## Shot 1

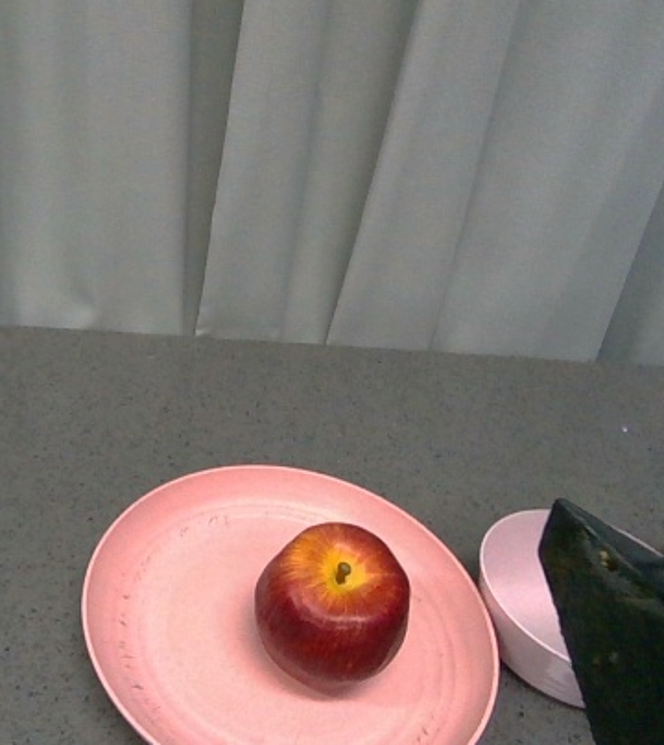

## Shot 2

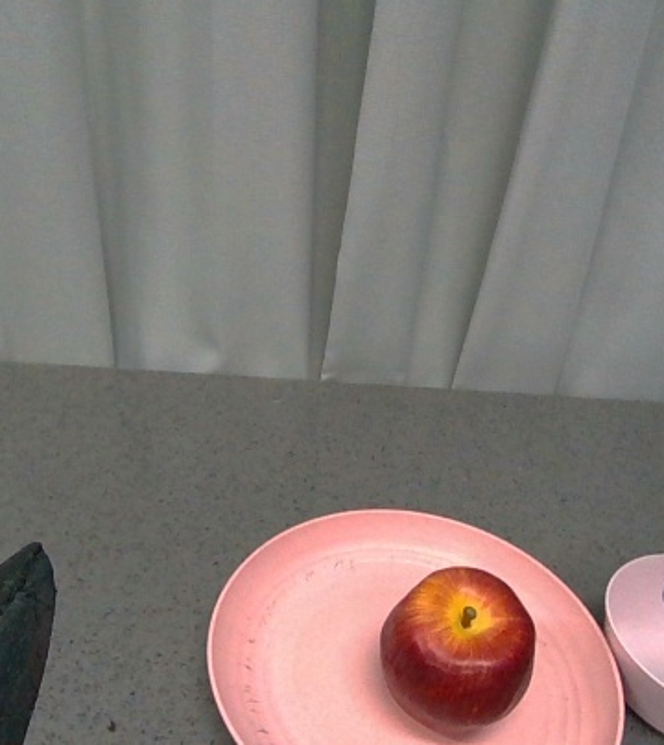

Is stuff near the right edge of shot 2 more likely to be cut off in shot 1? no
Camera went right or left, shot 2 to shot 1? right
